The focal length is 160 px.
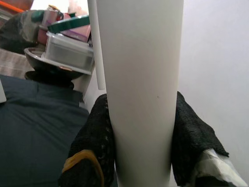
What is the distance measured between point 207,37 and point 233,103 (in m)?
0.135

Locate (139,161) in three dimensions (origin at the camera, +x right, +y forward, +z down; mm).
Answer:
(6, 66, 28)

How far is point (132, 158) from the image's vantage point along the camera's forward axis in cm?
6.6

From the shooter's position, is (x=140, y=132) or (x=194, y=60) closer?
(x=140, y=132)

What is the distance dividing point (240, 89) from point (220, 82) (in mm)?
33

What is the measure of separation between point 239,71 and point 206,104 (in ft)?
0.241

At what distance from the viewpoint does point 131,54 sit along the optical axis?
0.179 feet

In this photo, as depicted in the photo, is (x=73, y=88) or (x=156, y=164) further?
(x=73, y=88)

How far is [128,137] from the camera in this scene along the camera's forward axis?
62 mm

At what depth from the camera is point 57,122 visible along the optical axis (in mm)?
462

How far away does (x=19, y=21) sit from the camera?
87.9 centimetres

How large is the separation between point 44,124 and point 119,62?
0.441 m

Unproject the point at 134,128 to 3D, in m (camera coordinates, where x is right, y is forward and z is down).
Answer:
(0.004, 0.060, 0.013)

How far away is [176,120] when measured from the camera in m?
0.067

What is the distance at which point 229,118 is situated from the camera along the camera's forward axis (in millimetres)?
250

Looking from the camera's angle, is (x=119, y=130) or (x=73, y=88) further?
(x=73, y=88)

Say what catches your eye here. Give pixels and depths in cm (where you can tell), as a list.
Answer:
- thick white leg [140,78]: 5.6 cm
- dark bowl [50,68]

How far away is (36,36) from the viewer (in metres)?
0.890
